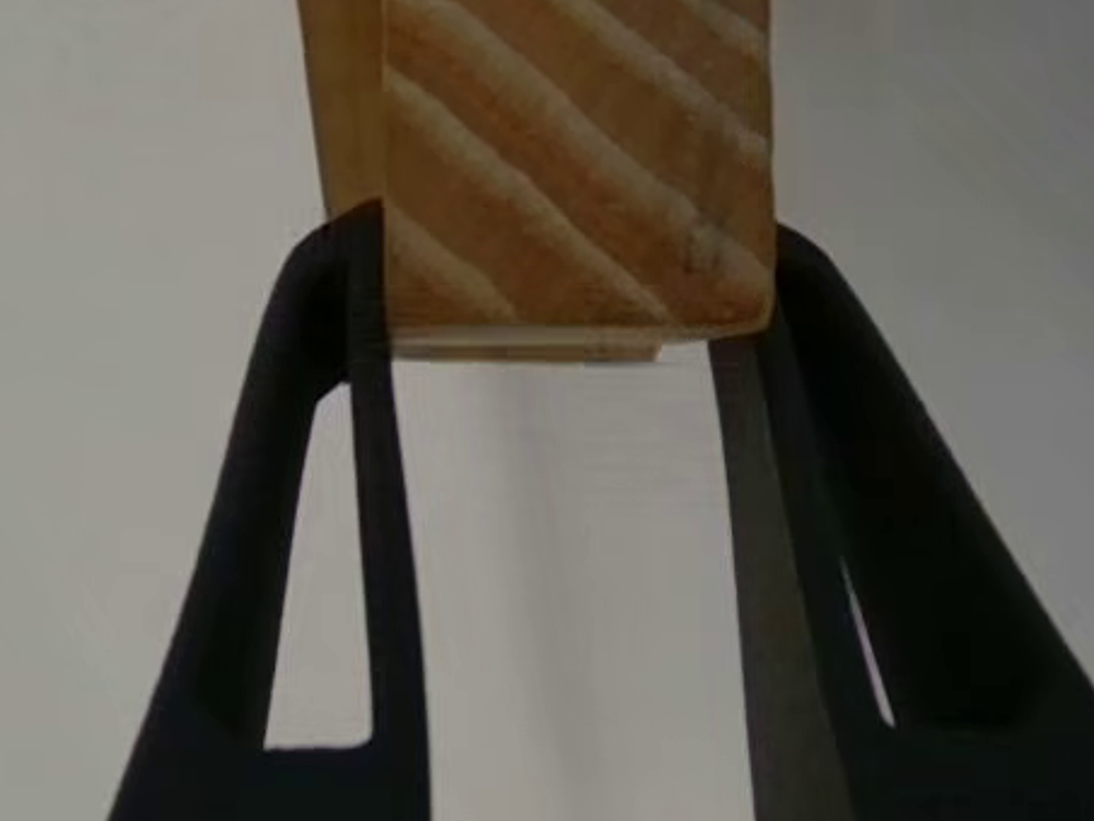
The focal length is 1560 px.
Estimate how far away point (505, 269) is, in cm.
9.8
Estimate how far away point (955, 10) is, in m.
0.16
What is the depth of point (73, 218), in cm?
19.4
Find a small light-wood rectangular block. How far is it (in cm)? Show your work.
Position in the image: (575, 71)
Edge pixels: (382, 74), (769, 66)
Size in the image = √((769 - 382)² + (74 - 66)²) = 387 px
Real size ≈ 2.4 cm
Depth = focal length · real size / size in the image = 1560 · 2.4 / 387 = 9.7 cm
